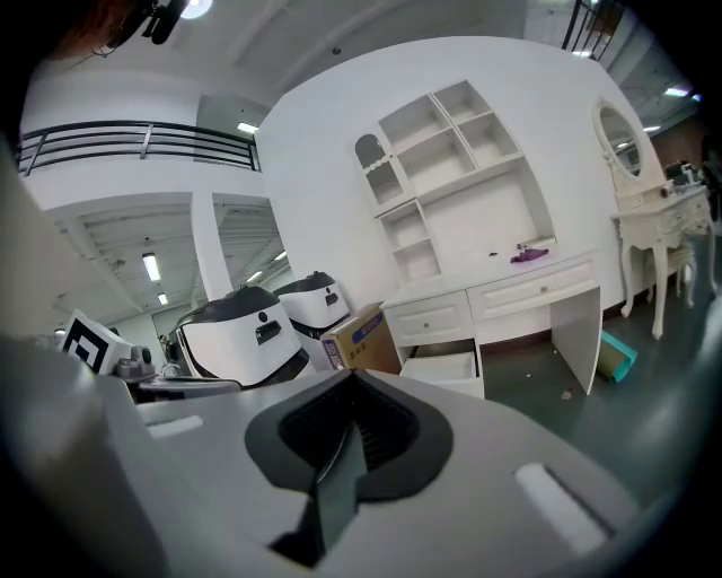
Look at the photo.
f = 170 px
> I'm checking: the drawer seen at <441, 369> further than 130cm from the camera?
No
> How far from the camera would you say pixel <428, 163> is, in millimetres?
1025mm
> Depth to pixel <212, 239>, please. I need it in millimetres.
1310mm
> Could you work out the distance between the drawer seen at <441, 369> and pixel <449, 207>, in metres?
1.033m
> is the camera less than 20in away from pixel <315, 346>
No
